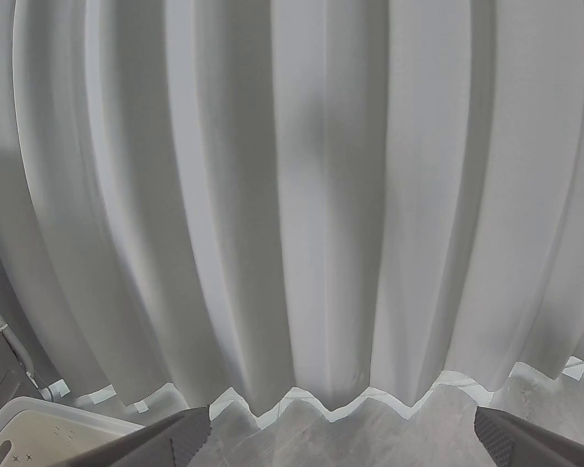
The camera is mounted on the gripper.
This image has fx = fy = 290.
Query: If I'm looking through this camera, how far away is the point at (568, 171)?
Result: Approx. 379 mm.
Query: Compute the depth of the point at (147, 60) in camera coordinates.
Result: Approx. 453 mm.
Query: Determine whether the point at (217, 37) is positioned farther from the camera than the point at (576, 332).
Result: No.
